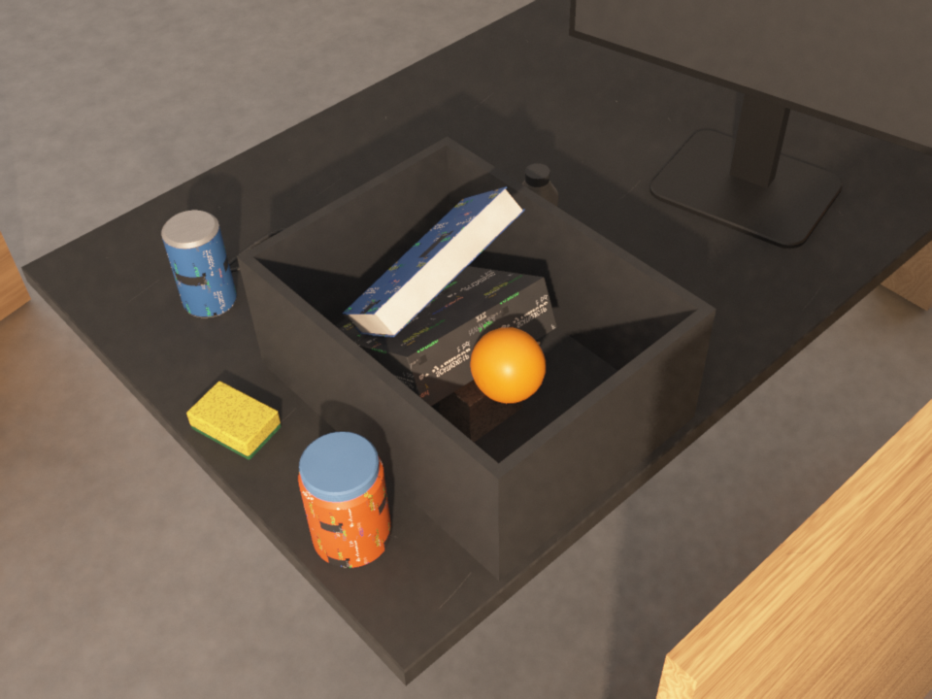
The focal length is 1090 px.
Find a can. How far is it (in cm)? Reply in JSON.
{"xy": [199, 263], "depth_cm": 126.4}
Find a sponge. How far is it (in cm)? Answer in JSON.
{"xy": [234, 419], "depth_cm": 118.6}
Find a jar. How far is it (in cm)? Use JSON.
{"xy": [345, 499], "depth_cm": 100.4}
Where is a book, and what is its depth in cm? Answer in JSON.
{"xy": [432, 263], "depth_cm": 105.4}
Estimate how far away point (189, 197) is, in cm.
149.2
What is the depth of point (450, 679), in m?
1.932
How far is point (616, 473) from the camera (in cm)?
113.8
